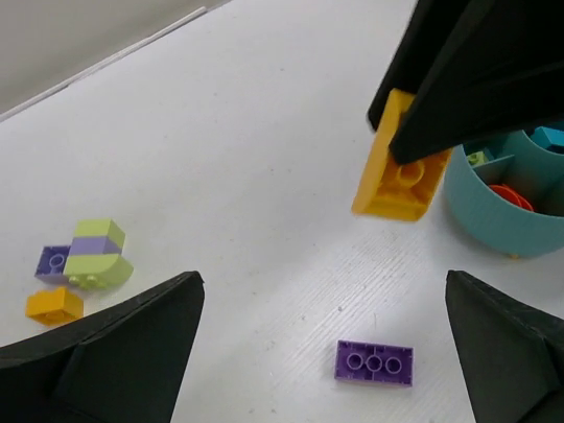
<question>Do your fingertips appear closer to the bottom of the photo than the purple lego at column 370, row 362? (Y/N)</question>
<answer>N.</answer>
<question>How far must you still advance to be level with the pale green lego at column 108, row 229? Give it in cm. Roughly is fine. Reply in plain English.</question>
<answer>Depth-wise, along the approach, the pale green lego at column 108, row 229 lies in front of the fingers by 17cm.</answer>
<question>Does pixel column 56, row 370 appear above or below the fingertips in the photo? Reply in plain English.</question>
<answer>Pixel column 56, row 370 appears below the fingertips in the photo.</answer>
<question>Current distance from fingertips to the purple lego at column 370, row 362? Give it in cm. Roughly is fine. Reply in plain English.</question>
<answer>Straight-line range from the fingertips to the purple lego at column 370, row 362: 22cm.</answer>
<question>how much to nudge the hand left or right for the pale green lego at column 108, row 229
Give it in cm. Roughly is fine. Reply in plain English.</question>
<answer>Relative to the jaws, the side-to-side position of the pale green lego at column 108, row 229 is 21cm left.</answer>
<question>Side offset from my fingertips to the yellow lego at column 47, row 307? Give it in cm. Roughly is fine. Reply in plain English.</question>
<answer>The side offset from the fingertips to the yellow lego at column 47, row 307 works out to 24cm left.</answer>
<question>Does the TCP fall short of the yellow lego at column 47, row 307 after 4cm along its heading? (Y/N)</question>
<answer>Y</answer>
